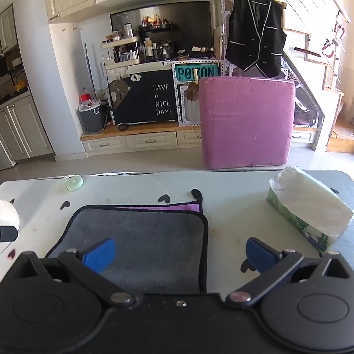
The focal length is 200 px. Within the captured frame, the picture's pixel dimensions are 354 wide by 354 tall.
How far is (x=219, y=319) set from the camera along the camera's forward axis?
4.5cm

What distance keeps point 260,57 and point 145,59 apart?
93.3 cm

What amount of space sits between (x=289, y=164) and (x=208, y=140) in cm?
80.6

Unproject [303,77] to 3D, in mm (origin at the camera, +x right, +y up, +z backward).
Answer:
(1060, 870, -1317)

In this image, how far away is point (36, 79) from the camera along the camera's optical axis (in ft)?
4.75

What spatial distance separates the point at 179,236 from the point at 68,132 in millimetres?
1955

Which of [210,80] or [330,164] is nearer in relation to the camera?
[210,80]

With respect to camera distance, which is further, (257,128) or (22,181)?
(257,128)

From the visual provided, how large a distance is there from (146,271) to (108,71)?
1754 mm

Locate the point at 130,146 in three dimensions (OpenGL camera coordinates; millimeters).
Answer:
(-449, 298, -1926)

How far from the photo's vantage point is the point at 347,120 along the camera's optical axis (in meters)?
1.85

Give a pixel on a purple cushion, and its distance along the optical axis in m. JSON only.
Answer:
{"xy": [246, 123], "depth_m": 1.423}

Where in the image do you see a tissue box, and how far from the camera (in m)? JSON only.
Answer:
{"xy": [311, 215], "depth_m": 0.282}

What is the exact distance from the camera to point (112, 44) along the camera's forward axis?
4.550ft

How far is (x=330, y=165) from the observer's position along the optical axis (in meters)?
1.57

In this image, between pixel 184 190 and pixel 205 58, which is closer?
pixel 184 190

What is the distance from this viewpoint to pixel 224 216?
1.257 ft

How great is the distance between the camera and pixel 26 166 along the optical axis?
2.15 m

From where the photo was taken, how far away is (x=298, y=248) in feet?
1.00
